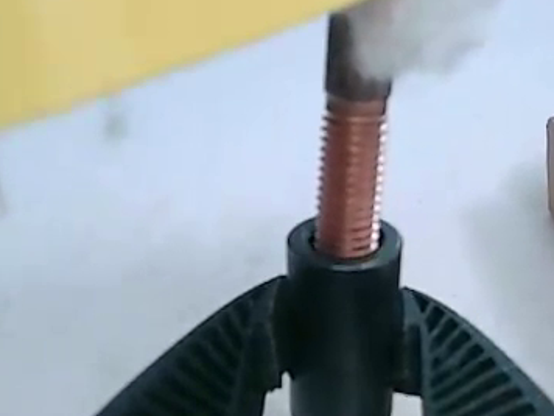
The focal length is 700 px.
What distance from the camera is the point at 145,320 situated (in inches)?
10.05

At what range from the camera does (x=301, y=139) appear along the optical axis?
13.76 inches

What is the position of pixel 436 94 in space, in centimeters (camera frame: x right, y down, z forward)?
(8.5, -6.1, 36.8)

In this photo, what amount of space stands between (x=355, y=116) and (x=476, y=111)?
26.0 cm

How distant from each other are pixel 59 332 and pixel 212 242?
0.214 ft

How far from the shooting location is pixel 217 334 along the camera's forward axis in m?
0.112

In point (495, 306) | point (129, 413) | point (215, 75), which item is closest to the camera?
point (129, 413)

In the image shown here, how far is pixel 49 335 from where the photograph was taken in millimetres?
258

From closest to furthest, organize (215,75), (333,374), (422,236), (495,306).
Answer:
(333,374) → (495,306) → (422,236) → (215,75)

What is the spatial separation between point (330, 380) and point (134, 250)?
184 mm

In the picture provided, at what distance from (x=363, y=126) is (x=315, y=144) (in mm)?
241

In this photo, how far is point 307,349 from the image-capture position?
122 millimetres

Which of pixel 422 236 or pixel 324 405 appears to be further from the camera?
pixel 422 236

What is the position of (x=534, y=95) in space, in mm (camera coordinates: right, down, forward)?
(132, -58, 348)

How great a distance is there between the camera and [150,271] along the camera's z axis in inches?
10.97

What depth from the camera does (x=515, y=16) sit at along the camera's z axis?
444 millimetres

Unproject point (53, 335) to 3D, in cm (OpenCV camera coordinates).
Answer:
(-7.7, 4.5, 25.7)

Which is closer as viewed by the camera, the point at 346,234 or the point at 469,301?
the point at 346,234

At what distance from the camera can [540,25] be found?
0.425m

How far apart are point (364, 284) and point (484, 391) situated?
27 mm

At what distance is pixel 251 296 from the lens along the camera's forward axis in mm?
122
